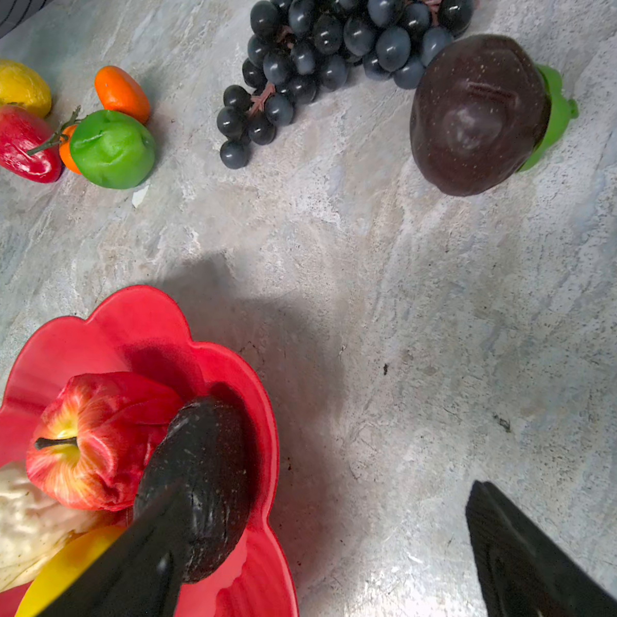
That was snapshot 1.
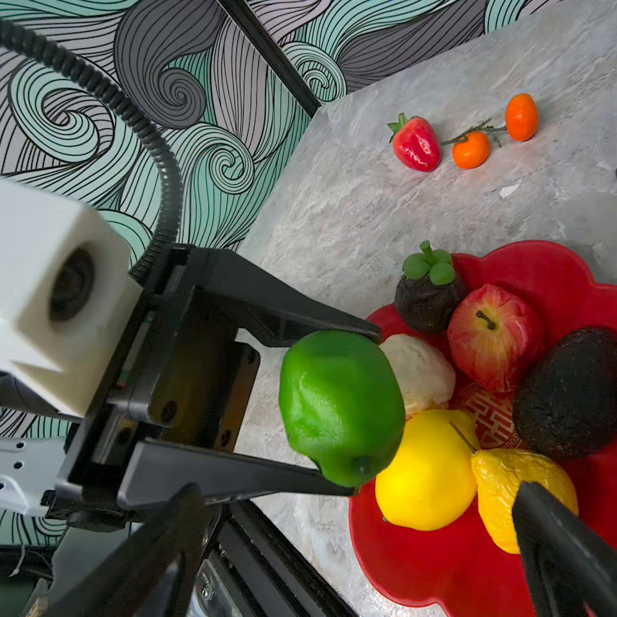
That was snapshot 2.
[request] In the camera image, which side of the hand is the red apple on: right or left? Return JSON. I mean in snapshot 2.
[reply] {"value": "right"}
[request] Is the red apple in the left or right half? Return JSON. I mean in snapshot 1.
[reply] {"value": "left"}
